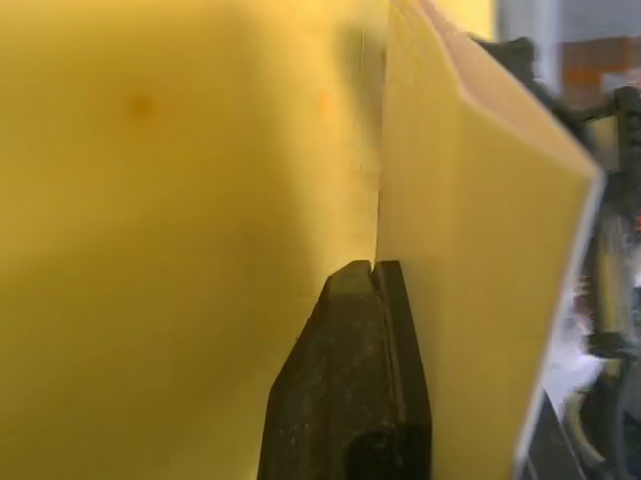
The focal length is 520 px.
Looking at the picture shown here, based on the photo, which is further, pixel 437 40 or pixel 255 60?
pixel 255 60

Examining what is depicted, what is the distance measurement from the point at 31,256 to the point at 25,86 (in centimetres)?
2.0

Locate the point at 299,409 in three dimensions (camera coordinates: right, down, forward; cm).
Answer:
(-0.2, 2.0, 6.1)

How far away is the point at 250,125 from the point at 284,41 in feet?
0.072

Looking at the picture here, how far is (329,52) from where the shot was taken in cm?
12.2

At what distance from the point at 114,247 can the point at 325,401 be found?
0.037 metres

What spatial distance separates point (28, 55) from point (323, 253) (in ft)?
0.233

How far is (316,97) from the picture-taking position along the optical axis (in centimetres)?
11.7

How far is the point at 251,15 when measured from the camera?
0.097 m

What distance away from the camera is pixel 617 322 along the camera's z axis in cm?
13.8

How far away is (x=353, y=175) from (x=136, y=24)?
6.9cm

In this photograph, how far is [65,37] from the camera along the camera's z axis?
0.067 m

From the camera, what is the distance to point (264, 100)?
0.329 feet

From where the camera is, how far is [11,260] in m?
0.063

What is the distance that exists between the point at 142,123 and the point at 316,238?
0.161ft

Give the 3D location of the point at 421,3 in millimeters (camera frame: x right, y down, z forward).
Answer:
(16, -38, 84)

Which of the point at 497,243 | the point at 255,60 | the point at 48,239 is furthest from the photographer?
the point at 255,60

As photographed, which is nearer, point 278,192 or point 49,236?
point 49,236

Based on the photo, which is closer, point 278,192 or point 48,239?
point 48,239

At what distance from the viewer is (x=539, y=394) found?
44mm

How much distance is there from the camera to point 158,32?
0.260 ft

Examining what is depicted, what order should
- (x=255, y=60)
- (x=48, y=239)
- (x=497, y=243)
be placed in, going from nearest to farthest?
(x=497, y=243) < (x=48, y=239) < (x=255, y=60)

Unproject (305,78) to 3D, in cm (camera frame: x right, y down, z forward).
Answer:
(-0.3, -3.5, 11.3)
